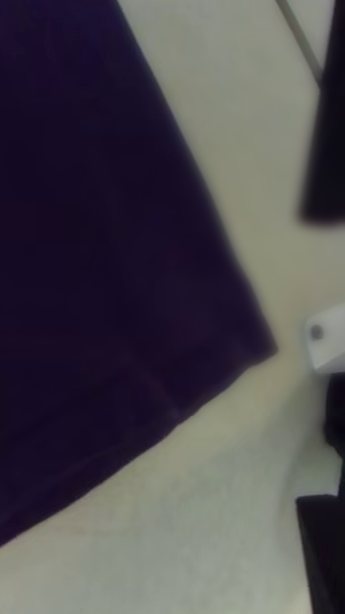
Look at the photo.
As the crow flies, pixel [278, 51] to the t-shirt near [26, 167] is 202 mm.
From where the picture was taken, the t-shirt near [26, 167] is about 148 mm away.
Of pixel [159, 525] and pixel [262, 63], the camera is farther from pixel [262, 63].
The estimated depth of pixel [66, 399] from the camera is 142 mm.
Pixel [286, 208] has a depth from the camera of 231 mm.
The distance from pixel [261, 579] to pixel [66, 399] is 122 mm.
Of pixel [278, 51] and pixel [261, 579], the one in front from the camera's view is pixel [261, 579].
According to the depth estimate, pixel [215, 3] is 235 mm from the camera.
